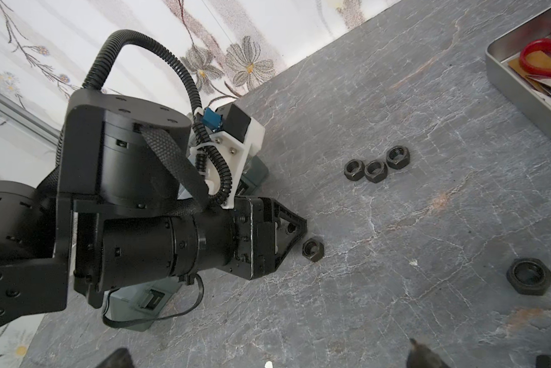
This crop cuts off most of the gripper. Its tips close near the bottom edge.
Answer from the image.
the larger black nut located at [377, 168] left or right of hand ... right
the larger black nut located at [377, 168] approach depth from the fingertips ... 22.8 cm
